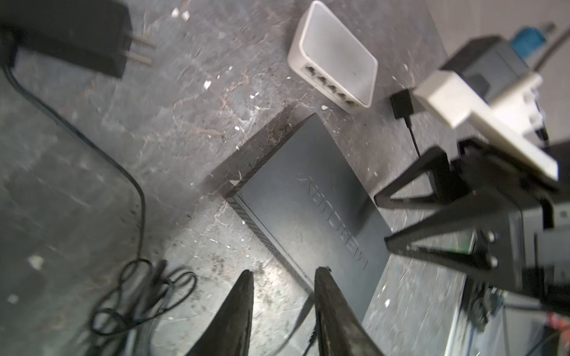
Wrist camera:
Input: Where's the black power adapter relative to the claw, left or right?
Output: left
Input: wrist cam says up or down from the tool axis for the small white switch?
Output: up
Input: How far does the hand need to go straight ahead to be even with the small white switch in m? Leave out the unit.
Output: 0.166
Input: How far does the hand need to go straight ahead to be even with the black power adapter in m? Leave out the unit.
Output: 0.058
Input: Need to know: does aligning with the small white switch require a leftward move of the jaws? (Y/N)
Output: N.
